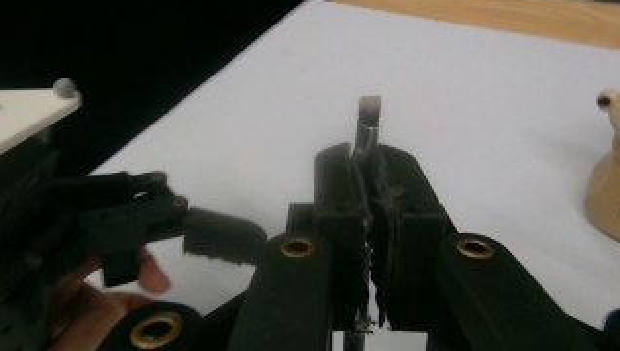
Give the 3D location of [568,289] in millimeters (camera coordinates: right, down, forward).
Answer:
(145, 64, 237)

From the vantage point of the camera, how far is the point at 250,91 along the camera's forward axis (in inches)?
18.33

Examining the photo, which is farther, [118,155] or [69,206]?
[118,155]

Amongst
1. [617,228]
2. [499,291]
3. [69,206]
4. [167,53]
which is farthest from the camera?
[167,53]

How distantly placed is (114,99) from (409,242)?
95.7 cm

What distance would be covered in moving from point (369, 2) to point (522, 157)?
33.4cm

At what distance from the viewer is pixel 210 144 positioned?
1.400 feet

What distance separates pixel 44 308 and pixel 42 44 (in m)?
0.786

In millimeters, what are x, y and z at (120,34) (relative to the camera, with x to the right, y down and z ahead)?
(-398, -298, 893)

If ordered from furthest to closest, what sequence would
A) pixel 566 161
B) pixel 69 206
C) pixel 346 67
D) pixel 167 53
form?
pixel 167 53 → pixel 346 67 → pixel 566 161 → pixel 69 206

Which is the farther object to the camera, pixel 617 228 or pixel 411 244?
pixel 617 228

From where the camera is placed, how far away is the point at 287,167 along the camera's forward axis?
0.371 metres

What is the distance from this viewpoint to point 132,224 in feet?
0.635

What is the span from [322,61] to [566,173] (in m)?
0.267

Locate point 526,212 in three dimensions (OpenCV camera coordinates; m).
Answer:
(0.141, 0.024, 0.275)

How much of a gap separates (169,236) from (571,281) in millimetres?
220

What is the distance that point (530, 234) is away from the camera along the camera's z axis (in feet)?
0.867

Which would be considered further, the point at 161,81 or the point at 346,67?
the point at 161,81

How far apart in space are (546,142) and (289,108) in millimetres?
230

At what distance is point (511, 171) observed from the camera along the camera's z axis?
29.7 centimetres

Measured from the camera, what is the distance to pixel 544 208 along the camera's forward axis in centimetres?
27.2

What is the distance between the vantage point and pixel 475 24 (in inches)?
17.72

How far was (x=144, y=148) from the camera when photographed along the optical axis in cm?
45.8
